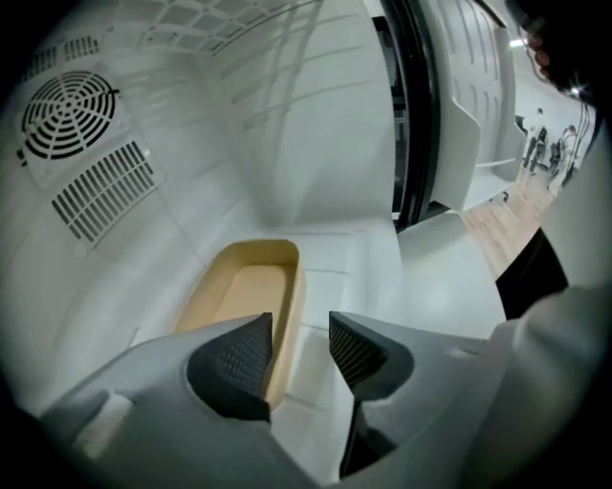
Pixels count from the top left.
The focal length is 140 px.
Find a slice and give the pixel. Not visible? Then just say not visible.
not visible
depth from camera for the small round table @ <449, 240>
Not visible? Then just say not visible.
not visible
Based on this photo, what's the distance between pixel <302, 116> and the tan open container @ <243, 296>? Not visible? Then just say not visible.
228mm
